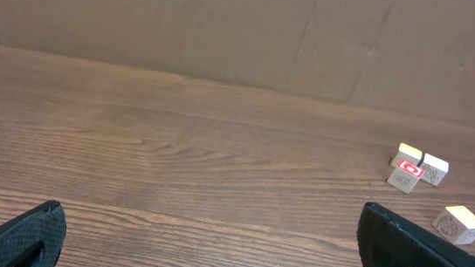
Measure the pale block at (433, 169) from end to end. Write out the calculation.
Real size: about 3.6 cm
Opposite edges: (428, 181), (438, 159)
Size in the image = sqrt((438 - 428)^2 + (181 - 159)^2) = 24 px
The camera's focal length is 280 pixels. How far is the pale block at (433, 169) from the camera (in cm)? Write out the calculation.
Distance = focal length * real size / size in the image = 280 * 3.6 / 24 = 42.0 cm
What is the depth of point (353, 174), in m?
0.406
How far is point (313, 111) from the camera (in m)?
0.563
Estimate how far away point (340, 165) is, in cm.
42.0
